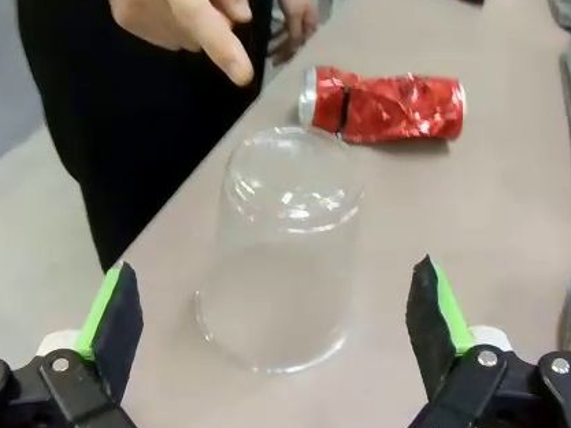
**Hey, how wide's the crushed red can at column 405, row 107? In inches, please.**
1.9 inches

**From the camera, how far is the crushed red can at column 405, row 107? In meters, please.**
0.357 meters

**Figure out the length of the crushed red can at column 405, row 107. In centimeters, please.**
12.6 centimeters

